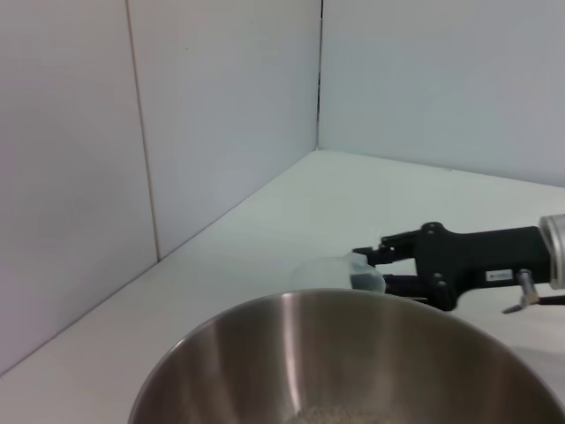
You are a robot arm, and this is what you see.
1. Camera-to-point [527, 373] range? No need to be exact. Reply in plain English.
Point [527, 373] has a depth from the camera of 301 mm.
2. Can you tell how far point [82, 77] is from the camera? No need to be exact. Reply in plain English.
The camera is separated from point [82, 77] by 432 mm.
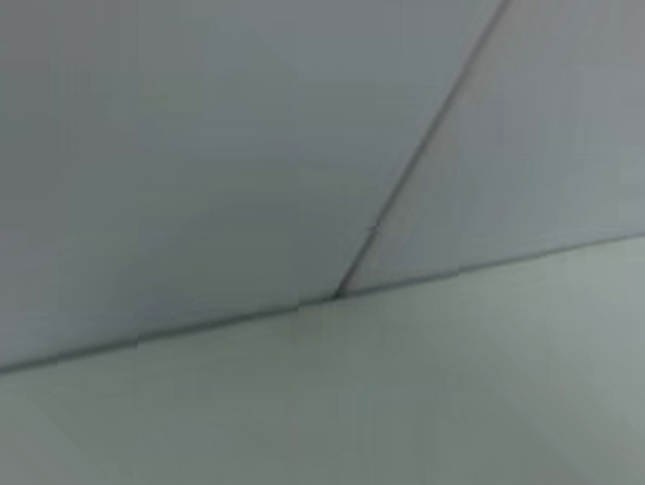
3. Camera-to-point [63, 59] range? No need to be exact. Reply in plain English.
Point [63, 59] has a depth from the camera of 354 mm.
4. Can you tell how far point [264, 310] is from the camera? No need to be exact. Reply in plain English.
The camera is separated from point [264, 310] by 493 mm.
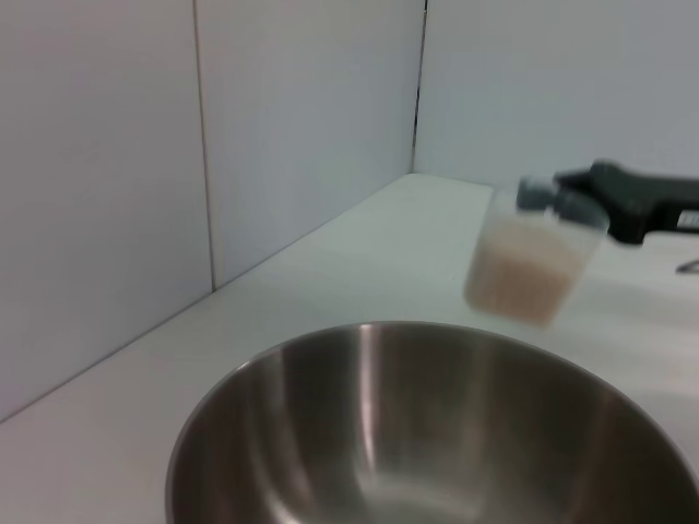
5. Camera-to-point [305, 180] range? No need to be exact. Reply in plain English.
Point [305, 180] has a depth from the camera of 668 mm.
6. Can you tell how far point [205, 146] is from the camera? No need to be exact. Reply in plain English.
The camera is separated from point [205, 146] by 531 mm.
